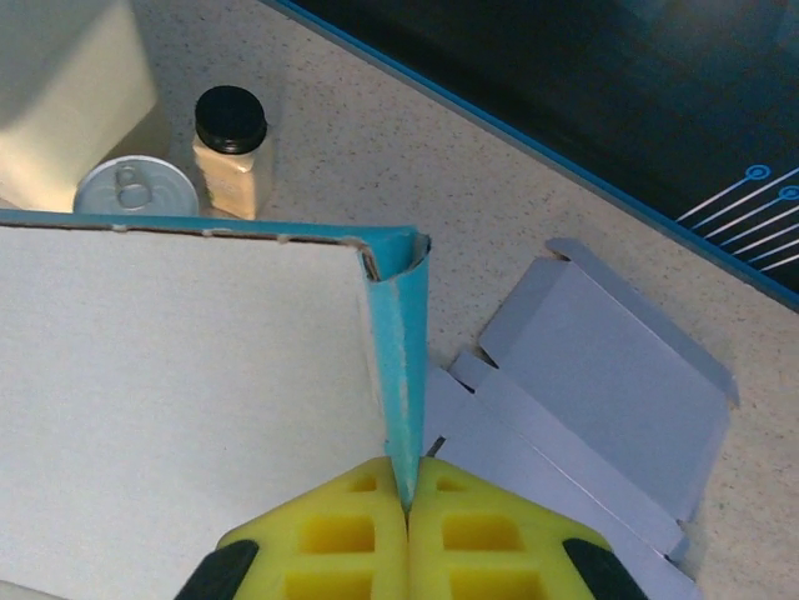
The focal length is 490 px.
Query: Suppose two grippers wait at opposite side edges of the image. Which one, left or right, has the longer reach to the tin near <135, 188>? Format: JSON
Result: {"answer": "right"}
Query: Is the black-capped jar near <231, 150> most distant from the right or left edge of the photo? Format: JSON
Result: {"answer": "right"}
